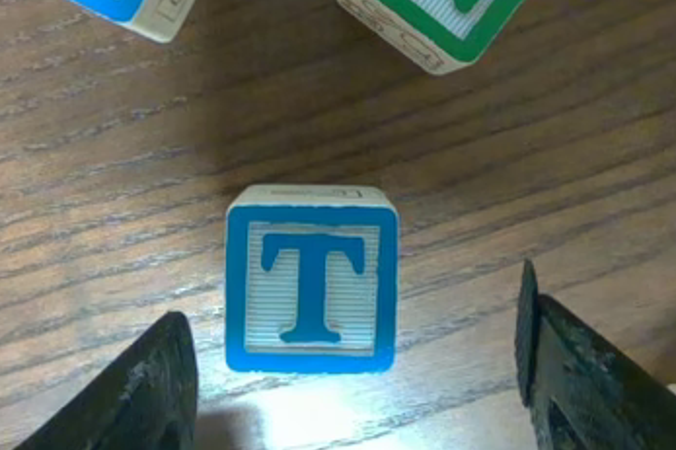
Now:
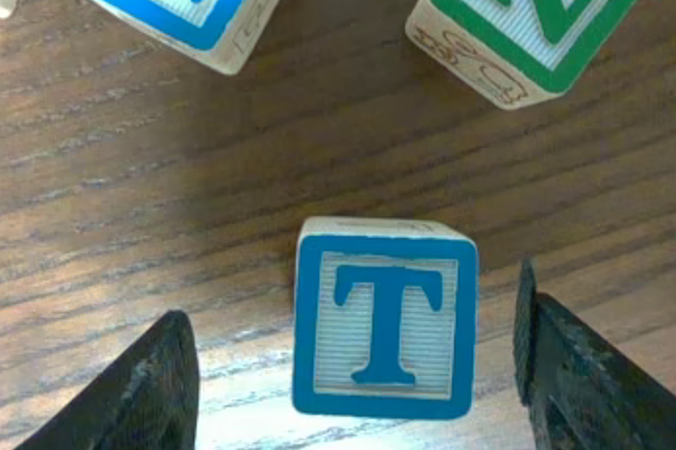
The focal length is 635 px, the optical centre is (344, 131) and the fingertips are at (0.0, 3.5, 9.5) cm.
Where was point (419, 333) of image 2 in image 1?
[343, 295]
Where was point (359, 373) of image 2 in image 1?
[287, 333]
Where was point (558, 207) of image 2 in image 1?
[484, 169]
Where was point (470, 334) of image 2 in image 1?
[392, 294]
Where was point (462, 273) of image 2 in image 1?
[384, 239]
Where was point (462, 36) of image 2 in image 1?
[377, 5]
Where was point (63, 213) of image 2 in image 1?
[6, 177]
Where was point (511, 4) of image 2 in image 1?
out of view
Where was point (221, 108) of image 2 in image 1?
[156, 75]
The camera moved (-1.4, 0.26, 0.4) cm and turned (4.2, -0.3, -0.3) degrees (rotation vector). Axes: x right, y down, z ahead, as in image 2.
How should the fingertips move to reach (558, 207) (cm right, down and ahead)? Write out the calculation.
In image 1: (484, 169)
Lens distortion: small
Corrected for the turn = (484, 169) rotated by (-4.2, 0.3, 0.3) degrees = (488, 217)
Parallax in x = 488 - 558 = -70 px
Pixels from centre = 488 - 344 = 144 px
Depth = (focal length · move right - pixels from centre · move ahead) / parallax = (635 · (-1.4) - 144 · 0.4) / (-70) = (-889 - 57.6) / (-70) = -946.6 / (-70) = 13.5 cm
Right of the camera = (x - centre x) · depth / focal length = (558 - 344) · 13.5 / 635 = 4.5 cm
Down from the camera = (y - centre y) · depth / focal length = (207 - 131) · 13.5 / 635 = 1.6 cm
Offset = (right, down, depth) - fingertips = (4.5, 1.6, 13.5) - (0.0, 3.5, 9.5) = (4.5, -1.9, 4.0) cm
Between the fingers? no
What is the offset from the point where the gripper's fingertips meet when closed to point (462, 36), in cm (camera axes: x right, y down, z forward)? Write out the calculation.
In image 1: (377, 5)
Lens distortion: small
Corrected for the turn = (377, 5) rotated by (-4.2, 0.3, 0.3) degrees = (380, 53)
Parallax in x = 380 - 462 = -82 px
Pixels from centre = 380 - 344 = 36 px
Depth = (focal length · move right - pixels from centre · move ahead) / parallax = (635 · (-1.4) - 36 · 0.4) / (-82) = (-889 - 14.4) / (-82) = -903.4 / (-82) = 11.0 cm
Right of the camera = (x - centre x) · depth / focal length = (462 - 344) · 11.0 / 635 = 2.0 cm
Down from the camera = (y - centre y) · depth / focal length = (36 - 131) · 11.0 / 635 = -1.6 cm
Offset = (right, down, depth) - fingertips = (2.0, -1.6, 11.0) - (0.0, 3.5, 9.5) = (2.0, -5.1, 1.5) cm
Between the fingers? no
